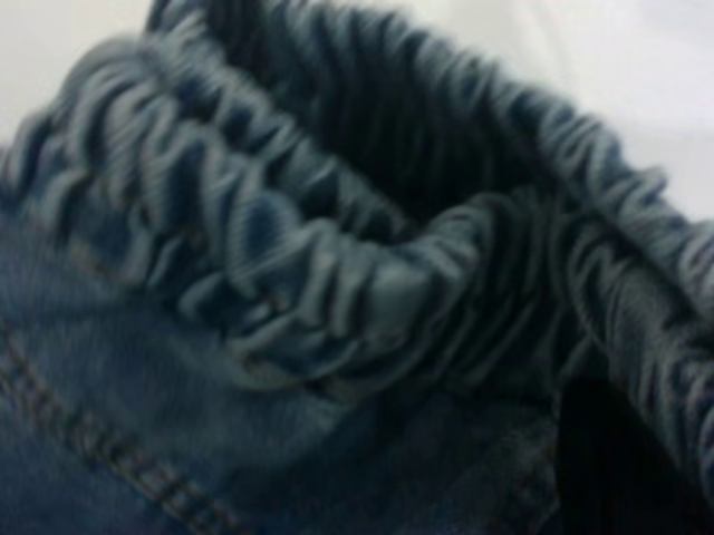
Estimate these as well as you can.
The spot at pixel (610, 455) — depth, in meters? 0.099
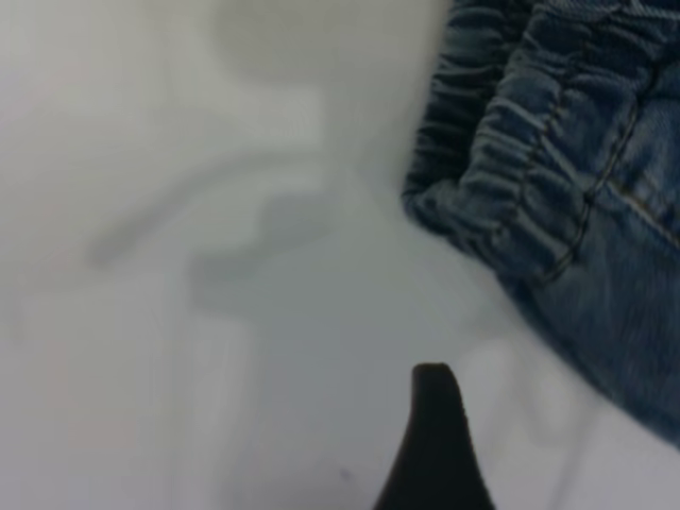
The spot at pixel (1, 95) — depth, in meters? 0.247
